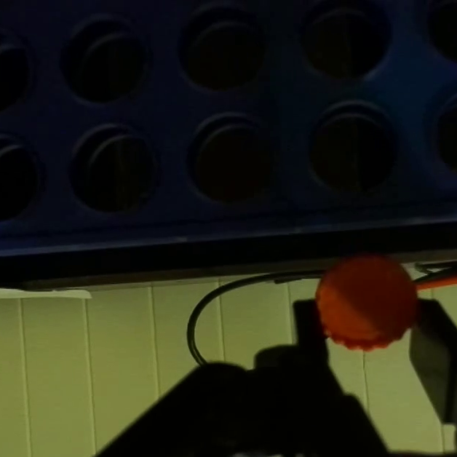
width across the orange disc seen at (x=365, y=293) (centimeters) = 2.9
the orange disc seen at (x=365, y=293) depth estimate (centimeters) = 15.5
